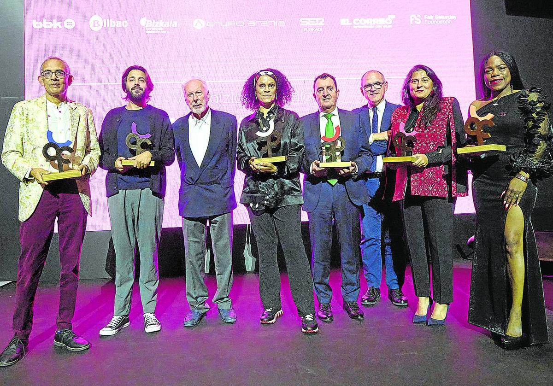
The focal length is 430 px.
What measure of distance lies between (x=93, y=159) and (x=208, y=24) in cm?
259

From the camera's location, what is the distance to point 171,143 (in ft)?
10.5

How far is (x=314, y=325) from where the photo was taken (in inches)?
112

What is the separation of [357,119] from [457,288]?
6.19 ft

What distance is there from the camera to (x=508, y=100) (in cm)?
255

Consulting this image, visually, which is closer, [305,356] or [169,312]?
[305,356]

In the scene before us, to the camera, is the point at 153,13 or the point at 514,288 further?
the point at 153,13

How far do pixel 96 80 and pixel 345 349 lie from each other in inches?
154

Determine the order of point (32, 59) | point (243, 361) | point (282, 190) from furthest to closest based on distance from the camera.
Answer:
point (32, 59) → point (282, 190) → point (243, 361)

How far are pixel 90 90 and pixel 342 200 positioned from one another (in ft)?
10.5

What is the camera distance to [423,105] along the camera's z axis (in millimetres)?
2922

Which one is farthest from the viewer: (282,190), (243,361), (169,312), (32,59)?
(32,59)

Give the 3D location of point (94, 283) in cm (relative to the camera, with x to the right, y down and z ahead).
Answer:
(-199, 99, 472)

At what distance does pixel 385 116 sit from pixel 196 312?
2.23 metres

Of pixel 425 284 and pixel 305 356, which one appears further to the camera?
pixel 425 284

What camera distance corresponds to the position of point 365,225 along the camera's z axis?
3730 mm

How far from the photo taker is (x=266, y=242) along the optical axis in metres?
3.05

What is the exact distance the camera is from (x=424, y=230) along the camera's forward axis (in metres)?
2.96

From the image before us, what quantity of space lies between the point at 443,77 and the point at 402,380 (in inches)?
153

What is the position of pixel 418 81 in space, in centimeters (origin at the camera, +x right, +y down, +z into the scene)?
(95, -75, 290)

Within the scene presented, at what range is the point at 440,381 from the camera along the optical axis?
82.5 inches

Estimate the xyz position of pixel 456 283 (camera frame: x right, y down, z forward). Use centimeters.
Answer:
(173, 87, 416)

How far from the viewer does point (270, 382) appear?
7.05ft
